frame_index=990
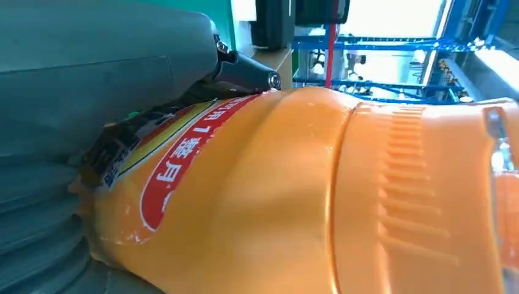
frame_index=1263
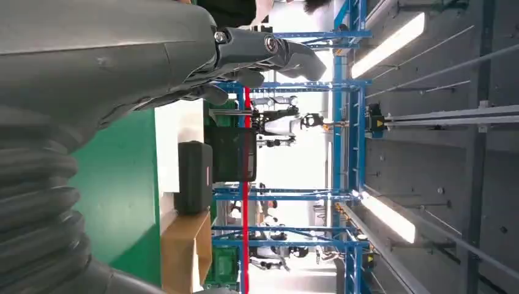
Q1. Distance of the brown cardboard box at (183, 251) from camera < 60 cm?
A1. No

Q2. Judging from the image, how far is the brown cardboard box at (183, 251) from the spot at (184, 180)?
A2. About 24.6 cm, straight-line.

